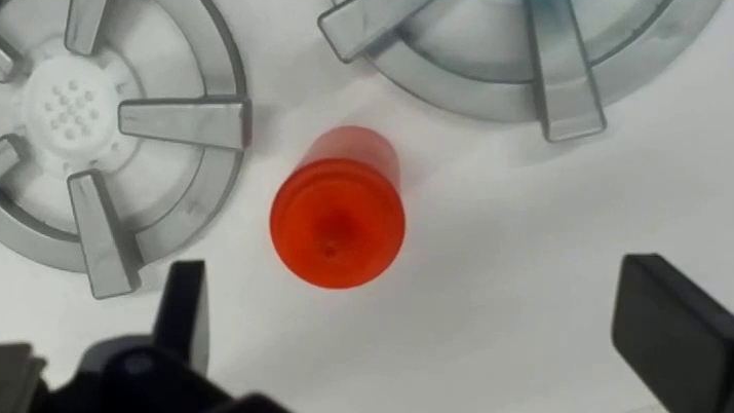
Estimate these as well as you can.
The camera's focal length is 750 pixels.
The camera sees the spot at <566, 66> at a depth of 9 inches.
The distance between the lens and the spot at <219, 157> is 11 inches.
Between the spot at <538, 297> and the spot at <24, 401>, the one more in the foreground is the spot at <24, 401>.
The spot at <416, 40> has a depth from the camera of 10 inches.
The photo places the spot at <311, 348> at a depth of 12 inches.
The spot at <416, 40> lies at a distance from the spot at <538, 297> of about 4 inches.
